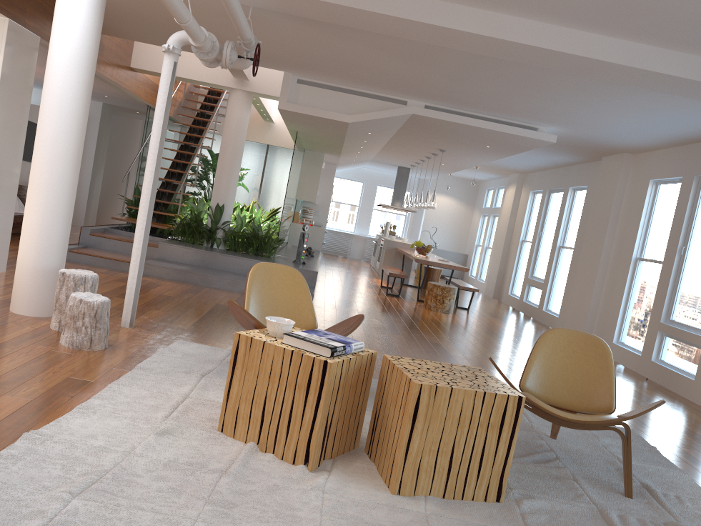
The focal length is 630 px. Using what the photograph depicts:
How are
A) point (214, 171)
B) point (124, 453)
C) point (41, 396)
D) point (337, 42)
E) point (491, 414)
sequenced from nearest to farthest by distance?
point (124, 453) < point (491, 414) < point (41, 396) < point (337, 42) < point (214, 171)

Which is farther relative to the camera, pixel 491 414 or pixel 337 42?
pixel 337 42

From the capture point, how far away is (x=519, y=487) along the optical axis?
3.16 m

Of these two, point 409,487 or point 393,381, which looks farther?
point 393,381

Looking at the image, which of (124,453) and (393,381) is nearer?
(124,453)

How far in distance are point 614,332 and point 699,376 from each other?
1909mm

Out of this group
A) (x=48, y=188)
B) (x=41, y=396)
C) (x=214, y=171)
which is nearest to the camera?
(x=41, y=396)

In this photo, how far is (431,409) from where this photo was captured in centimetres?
279

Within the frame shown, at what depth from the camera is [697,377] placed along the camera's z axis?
6.30 metres

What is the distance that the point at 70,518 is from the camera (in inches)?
83.3

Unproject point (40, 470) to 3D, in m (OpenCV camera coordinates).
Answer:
(-1.18, 0.79, 2.41)

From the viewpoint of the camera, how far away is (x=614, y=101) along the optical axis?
6026 millimetres

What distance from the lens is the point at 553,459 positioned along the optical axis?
3.69 metres

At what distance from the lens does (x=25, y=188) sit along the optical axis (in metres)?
11.7

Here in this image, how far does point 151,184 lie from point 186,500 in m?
2.97

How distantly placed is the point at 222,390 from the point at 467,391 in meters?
1.63

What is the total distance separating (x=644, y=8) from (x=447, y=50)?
176 centimetres

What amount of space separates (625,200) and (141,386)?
7.15m

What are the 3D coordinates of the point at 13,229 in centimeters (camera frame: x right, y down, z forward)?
(-473, -47, 891)

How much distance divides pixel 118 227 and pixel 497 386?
755 centimetres

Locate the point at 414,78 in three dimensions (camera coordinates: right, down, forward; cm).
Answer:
(67, -194, 668)

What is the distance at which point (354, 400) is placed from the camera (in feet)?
10.3

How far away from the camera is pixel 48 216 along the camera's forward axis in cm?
463
